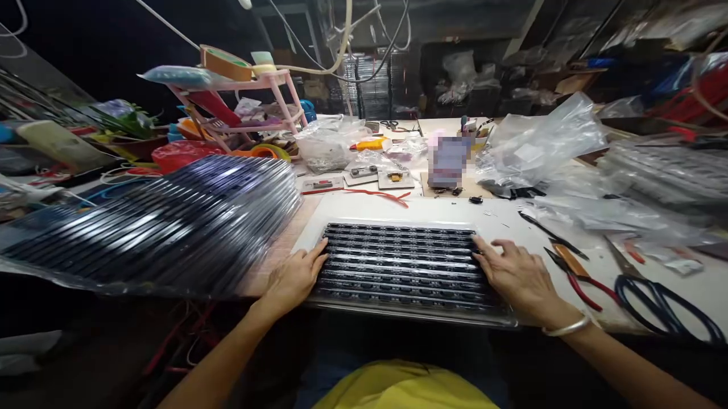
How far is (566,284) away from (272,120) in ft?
2.74

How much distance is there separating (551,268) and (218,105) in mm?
938

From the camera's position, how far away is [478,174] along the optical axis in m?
0.54

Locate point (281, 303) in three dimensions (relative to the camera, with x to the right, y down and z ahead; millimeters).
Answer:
(-120, 179, 238)

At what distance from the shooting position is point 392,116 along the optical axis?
92.33 inches

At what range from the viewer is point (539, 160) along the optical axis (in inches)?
18.13

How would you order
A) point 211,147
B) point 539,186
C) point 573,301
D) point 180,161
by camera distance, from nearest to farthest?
point 573,301, point 539,186, point 180,161, point 211,147

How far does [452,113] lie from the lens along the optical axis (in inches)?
90.04

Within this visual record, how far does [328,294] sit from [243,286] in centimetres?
16.9

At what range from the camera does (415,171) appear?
1.983 ft

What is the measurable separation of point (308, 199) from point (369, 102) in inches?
99.75

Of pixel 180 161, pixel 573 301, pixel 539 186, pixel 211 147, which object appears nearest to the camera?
pixel 573 301

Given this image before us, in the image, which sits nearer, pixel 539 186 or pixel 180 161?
pixel 539 186

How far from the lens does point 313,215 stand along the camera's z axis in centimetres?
44.7

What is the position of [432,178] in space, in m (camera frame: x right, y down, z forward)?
(0.167, -0.090, 0.484)

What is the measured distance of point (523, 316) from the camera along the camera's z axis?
227mm

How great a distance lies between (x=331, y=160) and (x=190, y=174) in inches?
14.75

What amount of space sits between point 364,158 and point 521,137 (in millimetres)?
471

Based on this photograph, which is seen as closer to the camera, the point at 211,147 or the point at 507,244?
the point at 507,244

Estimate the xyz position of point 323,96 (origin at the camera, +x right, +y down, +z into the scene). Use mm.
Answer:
(-860, -2551, 3185)

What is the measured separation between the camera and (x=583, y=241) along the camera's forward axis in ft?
1.16

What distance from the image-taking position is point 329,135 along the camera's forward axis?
0.57m
